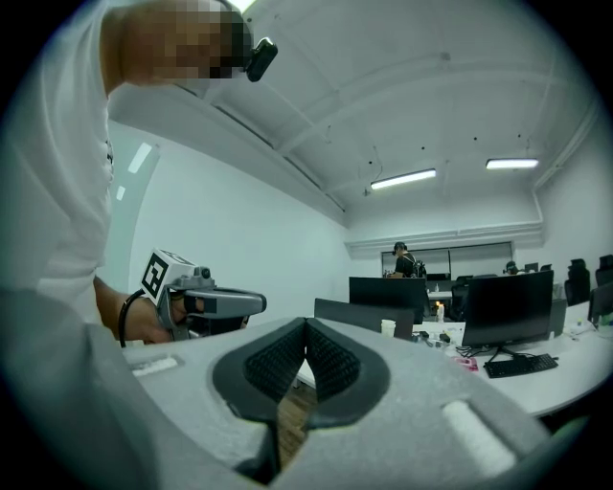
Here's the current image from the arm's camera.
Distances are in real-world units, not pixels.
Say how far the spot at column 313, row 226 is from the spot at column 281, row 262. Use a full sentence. As the crow flies, the spot at column 313, row 226 to the spot at column 281, row 262 is 113.4 centimeters.
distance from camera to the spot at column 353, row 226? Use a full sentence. The spot at column 353, row 226 appears at a camera distance of 431.1 centimeters.
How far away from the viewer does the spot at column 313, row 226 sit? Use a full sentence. The spot at column 313, row 226 lies at roughly 298.1 centimeters from the camera.
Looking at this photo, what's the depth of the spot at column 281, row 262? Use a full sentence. The distance between the lens and the spot at column 281, row 262 is 223.7 centimeters.
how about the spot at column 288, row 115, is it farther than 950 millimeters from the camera yep
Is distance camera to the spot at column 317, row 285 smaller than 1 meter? nope
